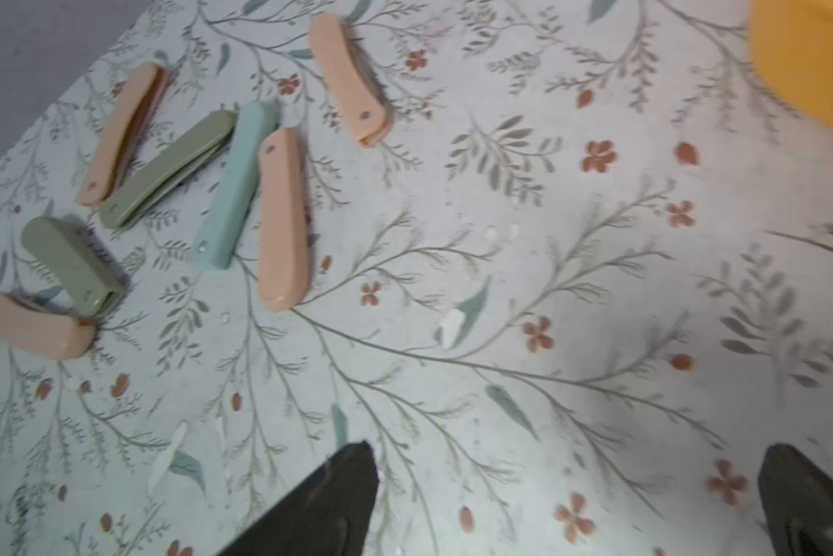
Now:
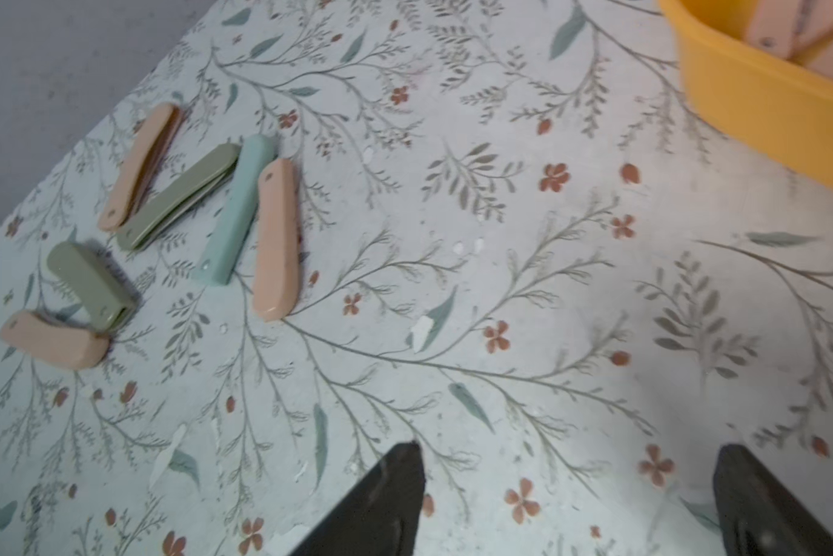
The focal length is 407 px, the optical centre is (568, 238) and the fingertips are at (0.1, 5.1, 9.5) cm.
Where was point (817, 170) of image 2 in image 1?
out of view
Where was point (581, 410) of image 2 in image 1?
[638, 418]
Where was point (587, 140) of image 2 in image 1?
[635, 115]
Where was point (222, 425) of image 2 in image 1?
[228, 424]
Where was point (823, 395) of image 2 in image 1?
out of view
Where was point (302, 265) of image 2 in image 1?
[312, 249]
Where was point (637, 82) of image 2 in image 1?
[691, 50]
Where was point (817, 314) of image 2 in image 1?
out of view
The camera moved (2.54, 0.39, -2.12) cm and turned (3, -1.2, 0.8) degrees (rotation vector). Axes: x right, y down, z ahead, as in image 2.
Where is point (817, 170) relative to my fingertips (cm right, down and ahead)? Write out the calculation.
Same point in image 1: out of view, so can't triangulate
Depth ≈ 16.4 cm
Right of the camera ≈ 10.1 cm
Down from the camera ≈ -2.6 cm
Offset = (right, down, depth) - fingertips = (10.1, -2.6, 16.4) - (0.1, 5.1, 9.5) = (10.0, -7.7, 6.9) cm
Between the fingers? no
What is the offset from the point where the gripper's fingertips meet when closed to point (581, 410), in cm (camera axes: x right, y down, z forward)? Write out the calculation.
Same point in image 1: (638, 418)
Lens distortion: small
Corrected for the turn = (638, 418) rotated by (-3, 1.2, -0.8) degrees = (651, 444)
Parallax in x = 651 - 581 = 70 px
Pixels from centre = 651 - 568 = 83 px
Depth = (focal length · move right - pixels from centre · move ahead) / parallax = (407 · 2.54 - 83 · (-2.12)) / 70 = (1033.78 - (-175.96)) / 70 = 1209.74 / 70 = 17.3 cm
Right of the camera ≈ 0.6 cm
Down from the camera ≈ 6.8 cm
Offset = (right, down, depth) - fingertips = (0.6, 6.8, 17.3) - (0.1, 5.1, 9.5) = (0.5, 1.7, 7.8) cm
Between the fingers? no
